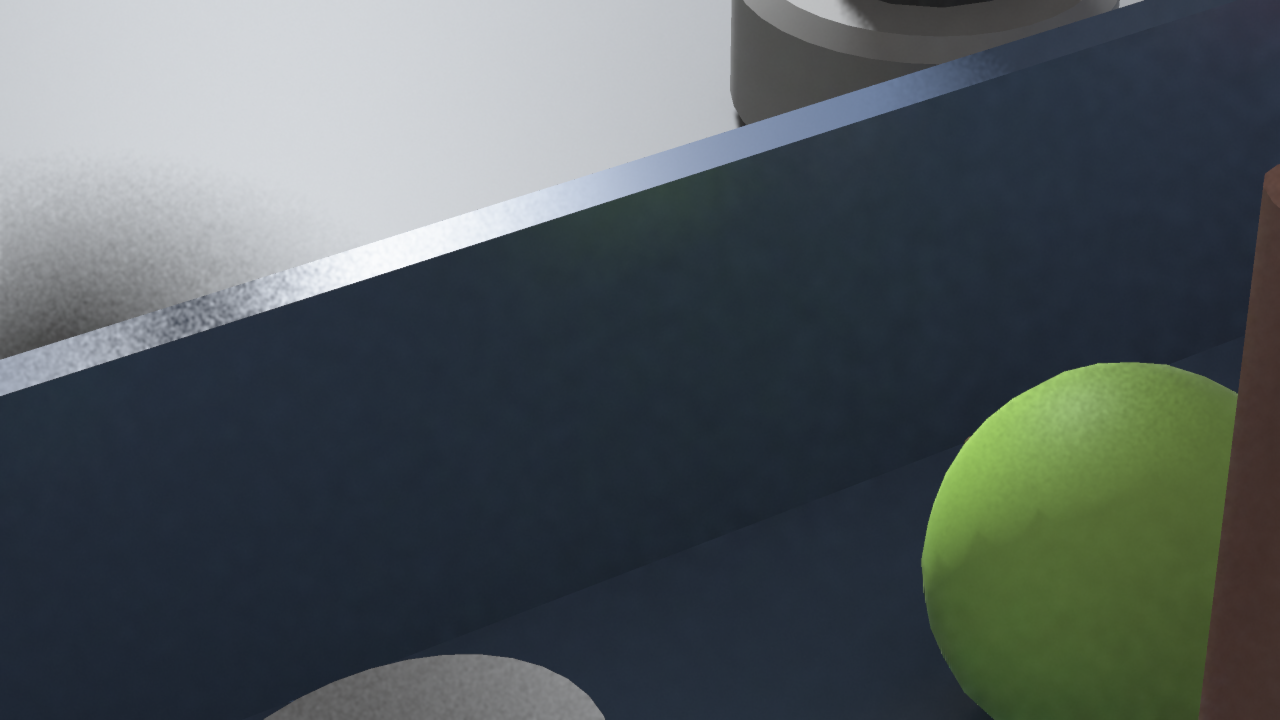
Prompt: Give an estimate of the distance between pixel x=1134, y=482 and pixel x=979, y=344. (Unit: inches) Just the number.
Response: 4.0

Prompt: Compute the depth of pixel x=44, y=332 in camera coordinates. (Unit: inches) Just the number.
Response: 23.2

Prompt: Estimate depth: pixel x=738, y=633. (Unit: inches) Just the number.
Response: 20.0

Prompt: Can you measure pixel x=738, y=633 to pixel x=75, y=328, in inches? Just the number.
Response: 6.1

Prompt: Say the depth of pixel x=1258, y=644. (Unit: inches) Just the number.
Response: 13.4

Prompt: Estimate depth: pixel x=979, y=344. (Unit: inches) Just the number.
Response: 21.4

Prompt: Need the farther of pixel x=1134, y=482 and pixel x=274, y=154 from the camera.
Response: pixel x=274, y=154

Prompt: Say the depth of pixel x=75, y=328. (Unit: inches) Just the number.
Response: 23.3

